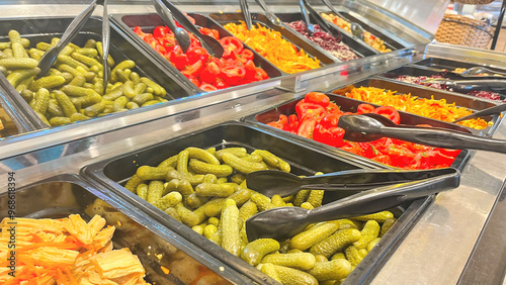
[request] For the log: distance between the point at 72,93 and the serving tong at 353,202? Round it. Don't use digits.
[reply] Thirty-seven centimetres.
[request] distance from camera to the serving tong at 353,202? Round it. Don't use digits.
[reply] Forty-six centimetres.
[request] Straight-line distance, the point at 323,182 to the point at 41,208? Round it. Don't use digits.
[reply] Twenty-nine centimetres.
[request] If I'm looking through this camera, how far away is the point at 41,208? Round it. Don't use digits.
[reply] Forty-nine centimetres.
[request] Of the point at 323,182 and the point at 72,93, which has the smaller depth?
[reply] The point at 323,182.
